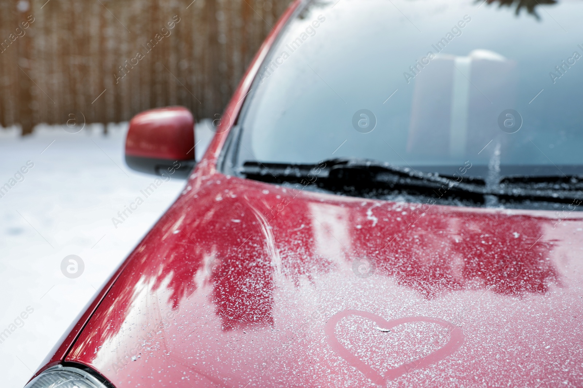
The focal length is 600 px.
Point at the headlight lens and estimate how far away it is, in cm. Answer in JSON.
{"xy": [65, 379], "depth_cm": 111.5}
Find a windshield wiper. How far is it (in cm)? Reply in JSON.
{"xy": [366, 177], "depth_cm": 153.5}
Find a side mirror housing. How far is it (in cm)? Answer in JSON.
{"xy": [161, 141], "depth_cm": 185.0}
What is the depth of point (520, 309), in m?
1.15
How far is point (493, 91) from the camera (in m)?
1.68
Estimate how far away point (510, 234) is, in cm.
134.3
